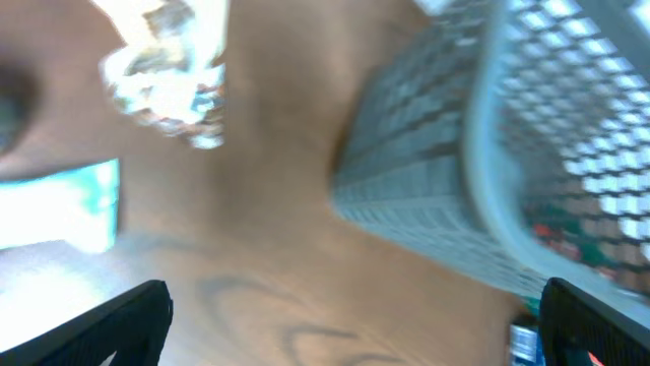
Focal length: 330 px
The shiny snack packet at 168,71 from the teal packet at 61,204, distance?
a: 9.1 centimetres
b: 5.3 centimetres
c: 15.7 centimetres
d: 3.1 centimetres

c

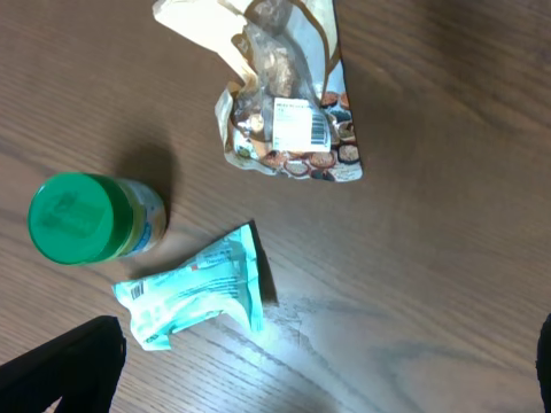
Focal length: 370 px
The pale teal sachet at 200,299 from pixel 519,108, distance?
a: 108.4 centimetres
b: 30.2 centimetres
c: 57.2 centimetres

b

